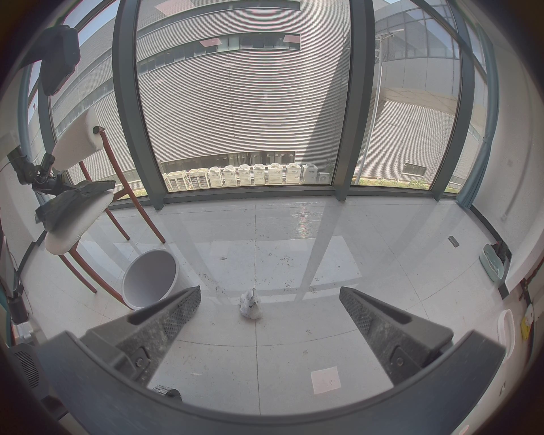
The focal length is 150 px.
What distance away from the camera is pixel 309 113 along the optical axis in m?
0.844

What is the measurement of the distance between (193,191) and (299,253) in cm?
100.3

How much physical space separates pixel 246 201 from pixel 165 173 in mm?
732

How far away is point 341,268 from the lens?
28.15 inches

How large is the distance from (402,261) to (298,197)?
897 millimetres

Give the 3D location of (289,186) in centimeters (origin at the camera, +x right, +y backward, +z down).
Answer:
(15.1, -120.5, -25.9)

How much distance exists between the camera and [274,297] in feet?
2.021

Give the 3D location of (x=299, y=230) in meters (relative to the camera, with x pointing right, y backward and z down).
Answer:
(0.181, -0.928, 0.081)

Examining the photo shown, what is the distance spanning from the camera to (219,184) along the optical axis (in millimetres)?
1158

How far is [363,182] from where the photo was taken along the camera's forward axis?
1199 millimetres

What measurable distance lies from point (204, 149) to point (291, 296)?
3.565 ft

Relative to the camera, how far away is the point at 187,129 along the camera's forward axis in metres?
0.840

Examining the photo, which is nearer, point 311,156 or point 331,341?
point 331,341

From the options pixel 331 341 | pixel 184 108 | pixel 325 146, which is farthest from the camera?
pixel 325 146

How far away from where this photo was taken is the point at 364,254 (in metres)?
0.776

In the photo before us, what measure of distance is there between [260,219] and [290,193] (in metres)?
0.365

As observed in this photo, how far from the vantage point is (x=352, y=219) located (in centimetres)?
100.6

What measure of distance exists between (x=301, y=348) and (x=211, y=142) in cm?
126.6

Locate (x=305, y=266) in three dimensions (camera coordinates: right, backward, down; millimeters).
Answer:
(177, -734, 255)

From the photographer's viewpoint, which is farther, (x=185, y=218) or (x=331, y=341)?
(x=185, y=218)

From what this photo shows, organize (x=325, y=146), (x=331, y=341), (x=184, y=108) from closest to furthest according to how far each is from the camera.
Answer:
(x=331, y=341), (x=184, y=108), (x=325, y=146)

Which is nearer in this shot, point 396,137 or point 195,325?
point 195,325

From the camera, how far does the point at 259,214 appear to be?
104.7cm
